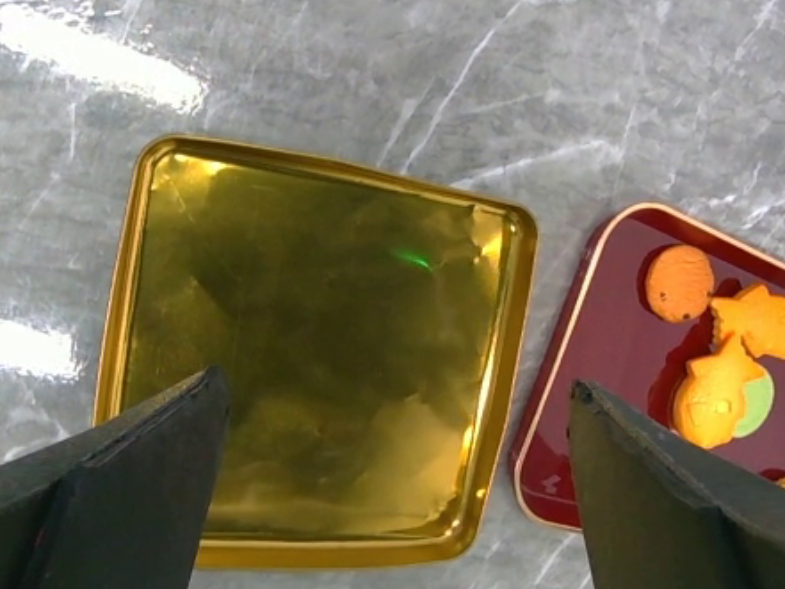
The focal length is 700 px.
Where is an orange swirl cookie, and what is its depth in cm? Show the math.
Position in the image: (707, 406)
Edges: (687, 375), (745, 404)
Apparent span = √((745 − 687)² + (404 − 375)²) = 65 px
Actual span ≈ 3.5 cm
Distance = focal length × actual span ÷ apparent span = 700 × 3.5 ÷ 65 = 37.7 cm
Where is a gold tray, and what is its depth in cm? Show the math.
Position in the image: (356, 296)
Edges: (274, 567), (342, 161)
Apparent span = √((342 − 274)² + (567 − 161)²) = 412 px
Actual span ≈ 18.0 cm
Distance = focal length × actual span ÷ apparent span = 700 × 18.0 ÷ 412 = 30.6 cm
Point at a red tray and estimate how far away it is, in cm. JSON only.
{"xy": [613, 344], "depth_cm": 36.1}
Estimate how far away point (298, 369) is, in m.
0.305
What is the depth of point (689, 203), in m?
0.367
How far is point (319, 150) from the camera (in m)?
0.293
